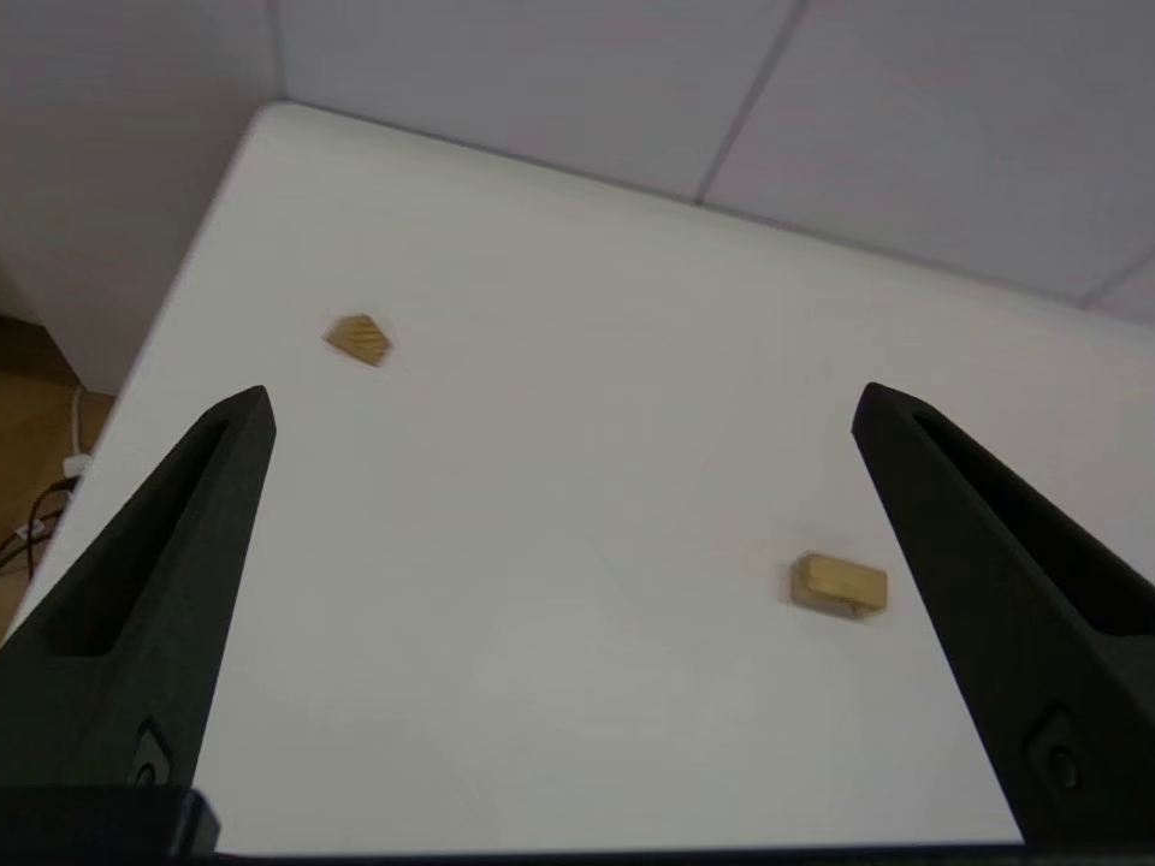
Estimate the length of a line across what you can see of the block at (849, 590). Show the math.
Physical size ≈ 6.8 cm
Opposite edges: (792, 575), (886, 600)
Apparent size = √((886 − 792)² + (600 − 575)²) = 97 px
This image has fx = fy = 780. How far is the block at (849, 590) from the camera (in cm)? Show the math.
Distance from the camera = focal length × physical size / apparent size = 780 × 6.8 / 97 = 54.7 cm
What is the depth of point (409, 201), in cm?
69.5
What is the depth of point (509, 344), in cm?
64.4
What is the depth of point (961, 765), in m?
0.547
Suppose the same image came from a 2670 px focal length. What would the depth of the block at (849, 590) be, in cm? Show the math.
Distance from the camera = focal length × physical size / apparent size = 2670 × 6.8 / 97 = 187.2 cm
